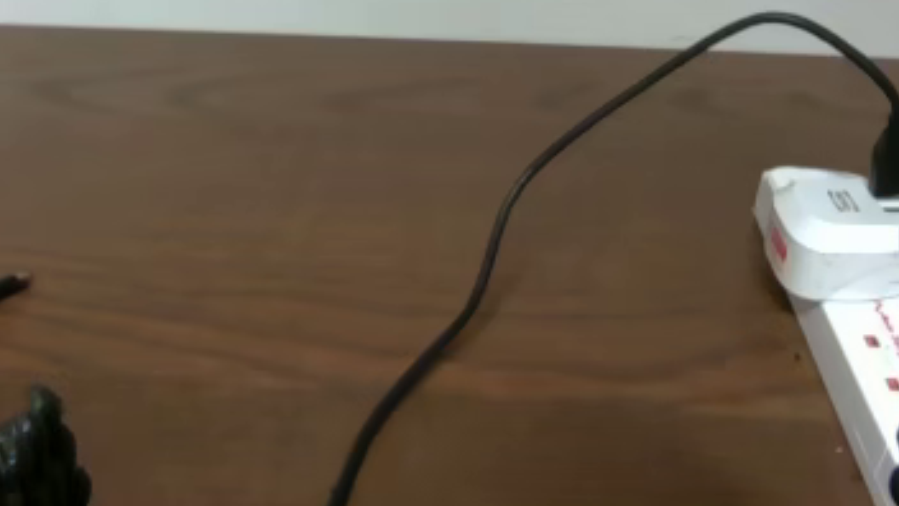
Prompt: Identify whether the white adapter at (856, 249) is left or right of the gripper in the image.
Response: My answer: right.

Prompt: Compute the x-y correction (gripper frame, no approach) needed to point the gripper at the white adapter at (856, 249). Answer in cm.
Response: Go 14.8 cm to the right and 9.0 cm down.

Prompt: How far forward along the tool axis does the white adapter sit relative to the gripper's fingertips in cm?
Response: 21.0 cm ahead.

